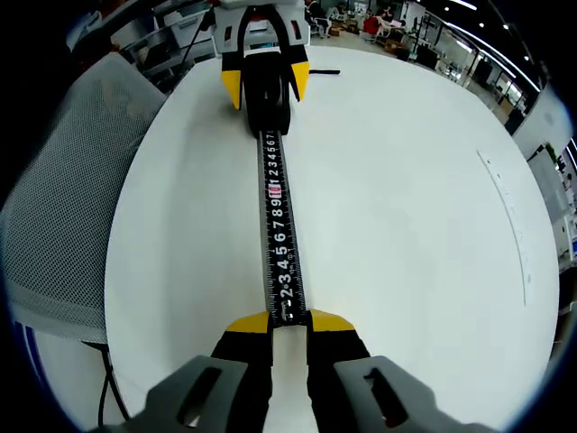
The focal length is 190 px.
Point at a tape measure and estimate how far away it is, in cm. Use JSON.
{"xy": [283, 279], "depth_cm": 12.3}
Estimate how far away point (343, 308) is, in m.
0.12
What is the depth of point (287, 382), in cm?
10.2
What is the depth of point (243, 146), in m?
0.19
